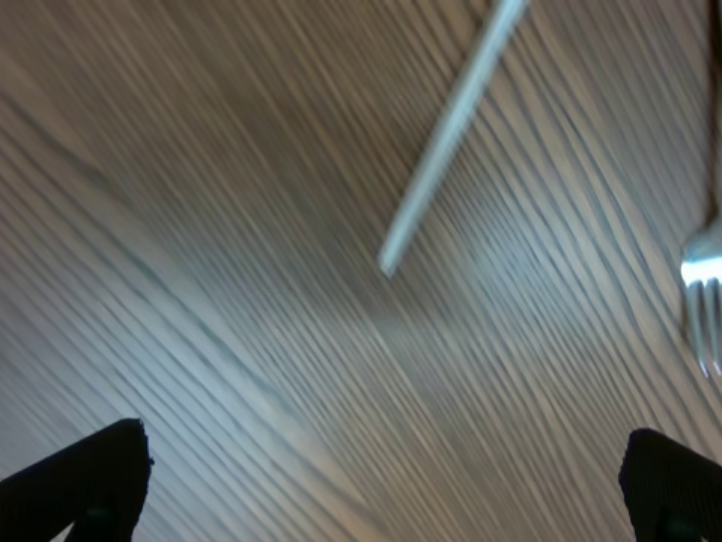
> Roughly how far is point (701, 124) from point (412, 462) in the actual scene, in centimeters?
Approximately 17.8 centimeters
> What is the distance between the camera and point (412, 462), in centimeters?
Approximately 21.2 centimeters
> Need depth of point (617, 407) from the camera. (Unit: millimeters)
Approximately 203 millimeters
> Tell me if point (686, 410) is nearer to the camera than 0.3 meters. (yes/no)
Yes
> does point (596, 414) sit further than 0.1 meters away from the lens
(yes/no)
Yes
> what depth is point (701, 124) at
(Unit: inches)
Approximately 6.8 inches
